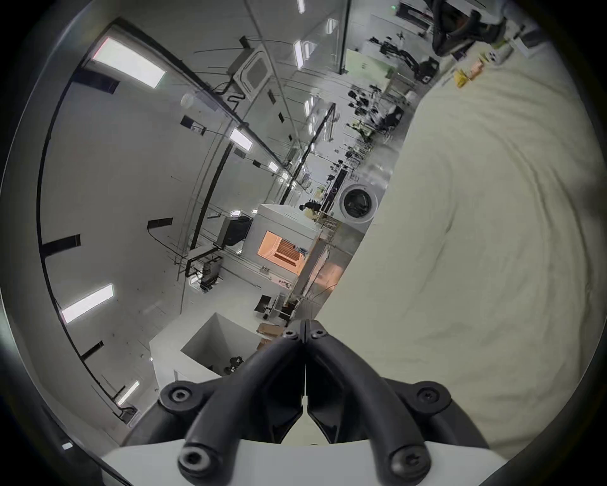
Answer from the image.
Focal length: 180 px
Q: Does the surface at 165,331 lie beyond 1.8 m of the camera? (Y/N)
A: Y.
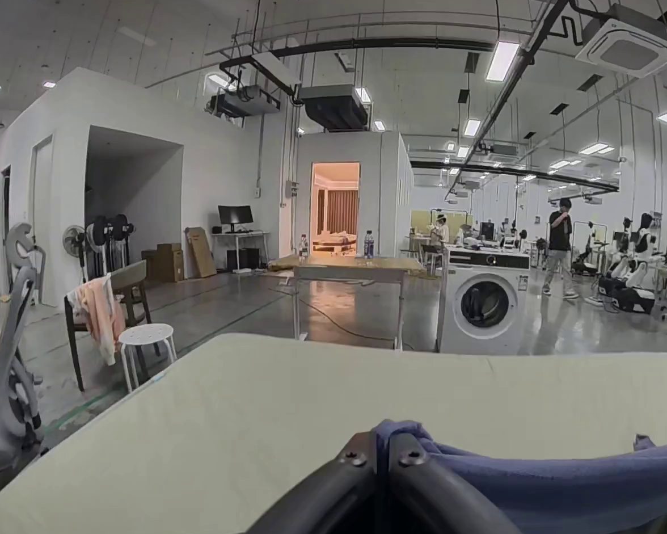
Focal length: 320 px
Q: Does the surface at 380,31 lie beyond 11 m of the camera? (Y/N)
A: N.
